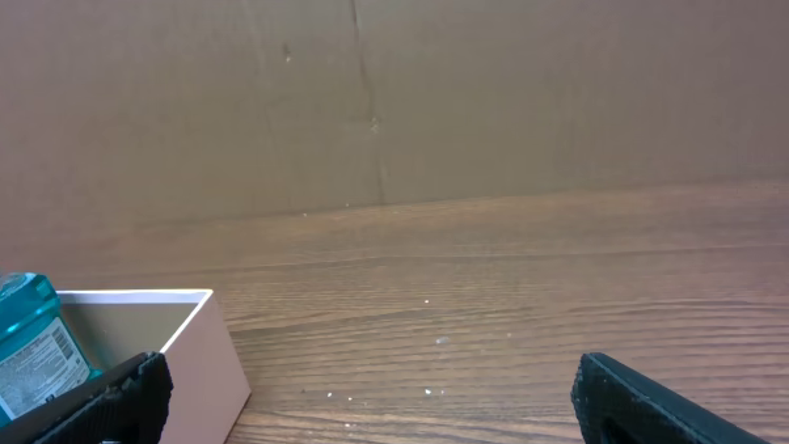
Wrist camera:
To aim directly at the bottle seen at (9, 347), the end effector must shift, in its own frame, down.
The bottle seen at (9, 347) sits 29.9 cm from the gripper's fingertips.
